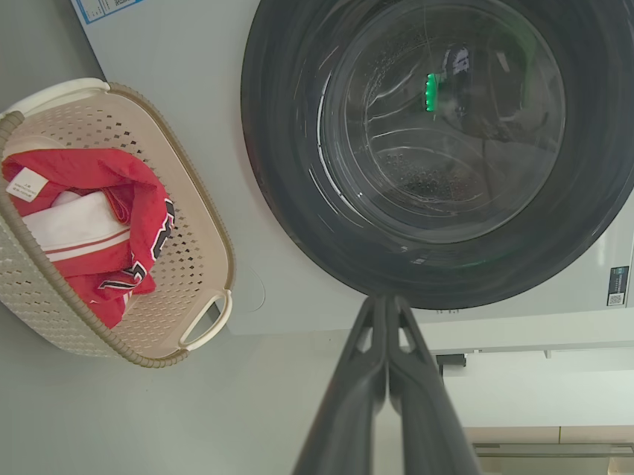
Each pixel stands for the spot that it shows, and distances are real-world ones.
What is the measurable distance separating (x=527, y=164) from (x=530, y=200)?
0.156 ft

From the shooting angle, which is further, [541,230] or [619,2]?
[541,230]

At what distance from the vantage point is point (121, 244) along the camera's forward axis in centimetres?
45.2

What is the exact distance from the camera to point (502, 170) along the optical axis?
0.469 meters

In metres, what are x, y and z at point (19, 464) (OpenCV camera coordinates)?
(-0.345, 0.265, 0.445)

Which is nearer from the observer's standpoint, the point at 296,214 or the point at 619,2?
the point at 619,2

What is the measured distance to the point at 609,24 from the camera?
324mm

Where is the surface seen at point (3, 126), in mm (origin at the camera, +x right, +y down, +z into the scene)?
(-235, -83, 314)

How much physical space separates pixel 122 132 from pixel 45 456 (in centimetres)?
40.7

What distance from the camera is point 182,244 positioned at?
545 mm

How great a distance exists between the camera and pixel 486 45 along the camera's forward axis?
0.428 metres

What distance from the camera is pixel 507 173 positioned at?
0.466m

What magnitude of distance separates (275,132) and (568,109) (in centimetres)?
36.4

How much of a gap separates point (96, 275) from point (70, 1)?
37.3 centimetres

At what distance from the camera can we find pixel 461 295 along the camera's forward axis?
461mm

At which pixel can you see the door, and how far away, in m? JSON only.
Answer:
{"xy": [276, 167], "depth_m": 0.516}

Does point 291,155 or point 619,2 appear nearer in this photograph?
point 619,2

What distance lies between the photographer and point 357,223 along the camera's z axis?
522mm
